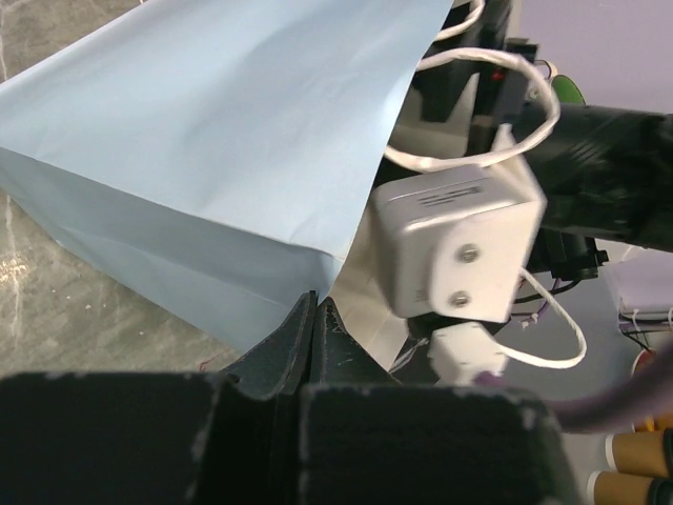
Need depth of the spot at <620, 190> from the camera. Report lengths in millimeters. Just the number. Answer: 167
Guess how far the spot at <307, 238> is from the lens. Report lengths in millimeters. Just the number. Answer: 128
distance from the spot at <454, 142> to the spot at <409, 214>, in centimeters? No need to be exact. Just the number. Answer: 8
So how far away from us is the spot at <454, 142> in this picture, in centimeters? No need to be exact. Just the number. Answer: 18
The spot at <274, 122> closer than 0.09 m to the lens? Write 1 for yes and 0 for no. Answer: 0
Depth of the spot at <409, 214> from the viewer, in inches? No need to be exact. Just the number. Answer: 5
